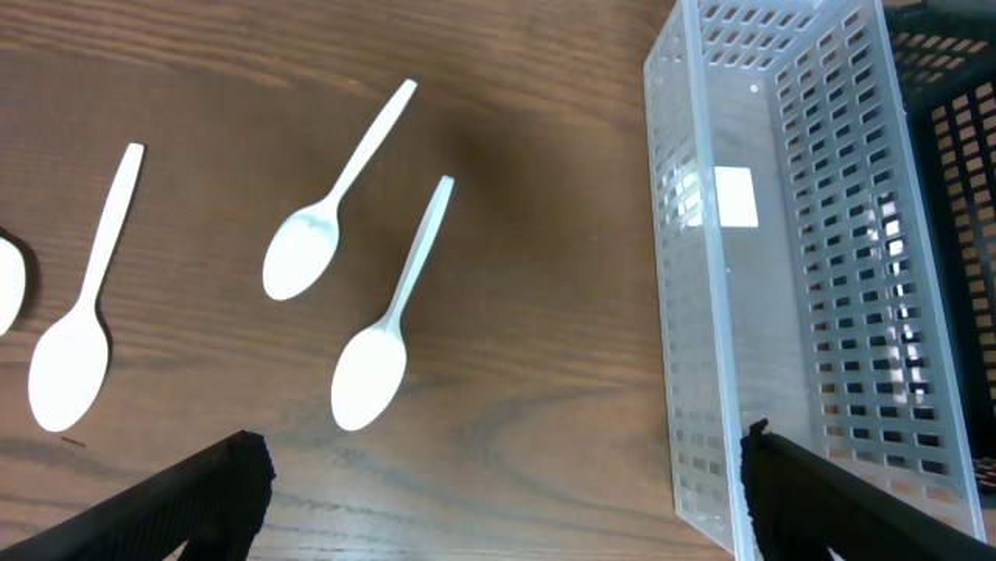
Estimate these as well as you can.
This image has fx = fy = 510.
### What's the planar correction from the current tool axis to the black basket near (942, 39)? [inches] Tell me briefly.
Shift 11.9 in right and 2.7 in up.

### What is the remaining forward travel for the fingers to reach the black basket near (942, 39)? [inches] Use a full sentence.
The forward offset of the black basket near (942, 39) from the gripper's fingertips along the gripper's pointing direction is 12.3 in.

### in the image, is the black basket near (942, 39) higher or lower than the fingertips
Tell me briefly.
In the image, the black basket near (942, 39) appears higher than the fingertips.

